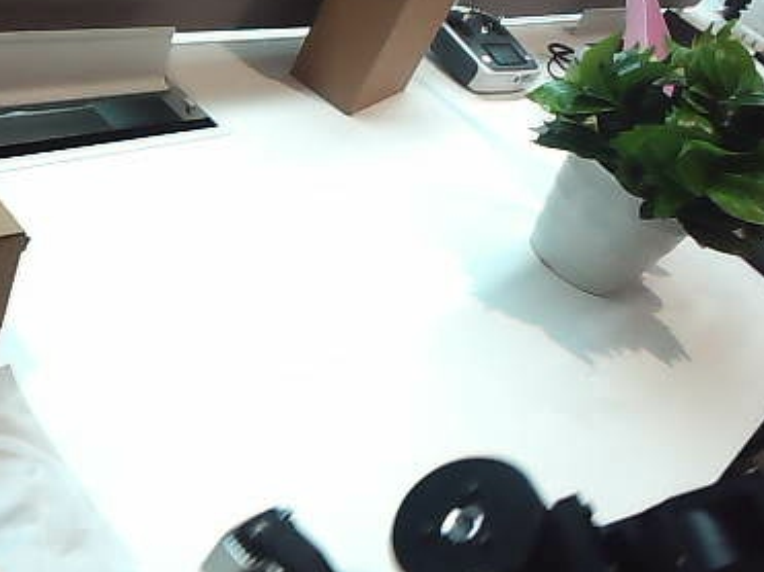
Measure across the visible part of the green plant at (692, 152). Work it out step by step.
Real size ~ 17.4 cm
Edges: (647, 217), (754, 66)
Size in the image = sqrt((754 - 647)**2 + (217 - 66)**2) = 185 px
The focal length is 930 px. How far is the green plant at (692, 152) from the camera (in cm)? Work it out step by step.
Depth = focal length * real size / size in the image = 930 * 17.4 / 185 = 87.5 cm
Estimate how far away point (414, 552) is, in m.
0.361
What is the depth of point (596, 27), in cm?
188.2
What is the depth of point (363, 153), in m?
1.058
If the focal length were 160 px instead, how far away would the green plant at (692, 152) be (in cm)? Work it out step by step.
Depth = focal length * real size / size in the image = 160 * 17.4 / 185 = 15.0 cm
